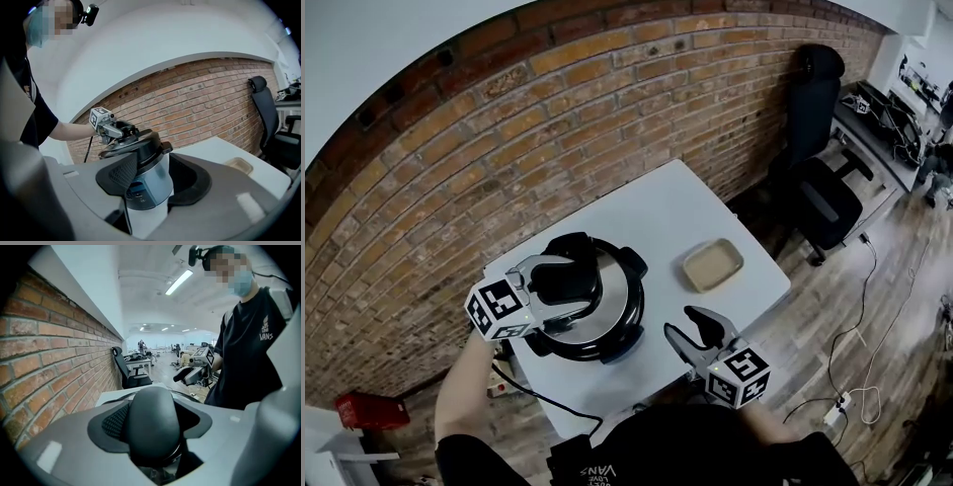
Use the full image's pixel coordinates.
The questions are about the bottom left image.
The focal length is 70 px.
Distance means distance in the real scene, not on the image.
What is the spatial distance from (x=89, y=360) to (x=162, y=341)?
19.067ft

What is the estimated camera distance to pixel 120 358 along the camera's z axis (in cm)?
127.2

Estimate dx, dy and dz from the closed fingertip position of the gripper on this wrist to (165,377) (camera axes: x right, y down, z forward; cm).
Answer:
(56.7, 42.0, 248.9)

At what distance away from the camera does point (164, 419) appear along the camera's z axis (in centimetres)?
7.1

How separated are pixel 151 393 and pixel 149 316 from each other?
11.434 feet

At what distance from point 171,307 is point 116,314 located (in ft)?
9.678

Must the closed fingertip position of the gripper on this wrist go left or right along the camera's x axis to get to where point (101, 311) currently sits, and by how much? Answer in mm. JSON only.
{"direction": "left", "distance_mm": 381}

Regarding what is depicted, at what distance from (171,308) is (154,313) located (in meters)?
0.852

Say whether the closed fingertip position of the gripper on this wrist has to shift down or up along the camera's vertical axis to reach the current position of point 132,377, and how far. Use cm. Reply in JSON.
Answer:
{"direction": "down", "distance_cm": 21.1}

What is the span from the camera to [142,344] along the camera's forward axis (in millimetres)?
4686

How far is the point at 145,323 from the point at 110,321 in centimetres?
269.3

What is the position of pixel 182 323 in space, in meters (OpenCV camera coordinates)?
(1.671, -2.157, 3.183)

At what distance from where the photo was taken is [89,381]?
415 mm

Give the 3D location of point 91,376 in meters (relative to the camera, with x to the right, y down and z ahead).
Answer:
(-0.463, 0.088, 0.460)

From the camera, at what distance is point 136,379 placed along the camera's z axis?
128.2 cm

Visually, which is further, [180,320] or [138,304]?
[180,320]

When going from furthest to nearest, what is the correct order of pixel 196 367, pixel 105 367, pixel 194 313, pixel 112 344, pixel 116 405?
pixel 194 313 > pixel 112 344 > pixel 105 367 > pixel 196 367 > pixel 116 405

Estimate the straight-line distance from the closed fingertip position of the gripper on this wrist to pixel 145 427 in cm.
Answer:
5.1

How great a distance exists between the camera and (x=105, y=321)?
602 millimetres

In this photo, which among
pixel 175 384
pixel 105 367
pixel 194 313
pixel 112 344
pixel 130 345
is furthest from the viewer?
pixel 130 345

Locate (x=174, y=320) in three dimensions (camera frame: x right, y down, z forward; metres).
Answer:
(1.174, -2.193, 3.070)

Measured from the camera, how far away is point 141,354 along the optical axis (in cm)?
216.1

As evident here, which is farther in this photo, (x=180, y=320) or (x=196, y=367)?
(x=180, y=320)

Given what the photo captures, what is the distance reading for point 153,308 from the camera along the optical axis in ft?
8.754

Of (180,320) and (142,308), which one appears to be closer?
(142,308)

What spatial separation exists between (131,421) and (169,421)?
4.8 cm

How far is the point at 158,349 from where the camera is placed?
223.90 inches
